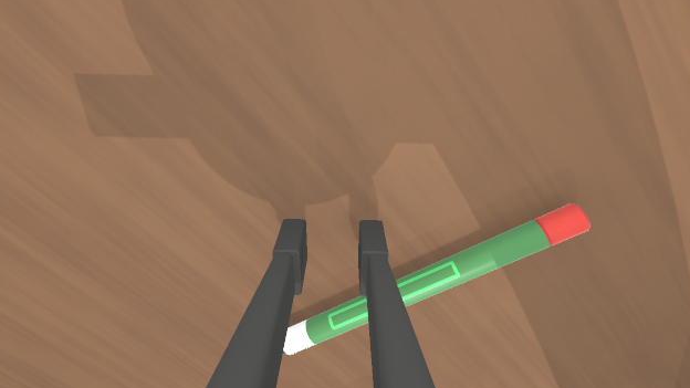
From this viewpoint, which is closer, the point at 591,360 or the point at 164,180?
the point at 164,180

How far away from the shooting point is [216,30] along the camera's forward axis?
10.3 centimetres

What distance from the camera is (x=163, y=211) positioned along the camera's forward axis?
130 millimetres

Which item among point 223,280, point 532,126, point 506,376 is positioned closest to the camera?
point 532,126

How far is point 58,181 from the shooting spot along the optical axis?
0.12m

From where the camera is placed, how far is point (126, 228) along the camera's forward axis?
5.23 inches

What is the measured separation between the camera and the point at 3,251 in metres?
0.14

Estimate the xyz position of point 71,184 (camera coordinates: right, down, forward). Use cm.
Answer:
(-10.1, -0.4, 12.5)

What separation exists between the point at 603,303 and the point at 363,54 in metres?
0.14

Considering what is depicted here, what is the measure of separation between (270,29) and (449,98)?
0.198ft

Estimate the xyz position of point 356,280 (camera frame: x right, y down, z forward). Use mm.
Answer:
(5, 36, 142)

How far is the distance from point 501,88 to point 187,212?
0.392 feet

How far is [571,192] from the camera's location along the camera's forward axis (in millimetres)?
125

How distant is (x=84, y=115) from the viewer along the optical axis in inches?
4.52

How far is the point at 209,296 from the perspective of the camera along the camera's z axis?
0.481ft

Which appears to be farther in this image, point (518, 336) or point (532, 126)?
point (518, 336)

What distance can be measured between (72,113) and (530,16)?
0.489ft
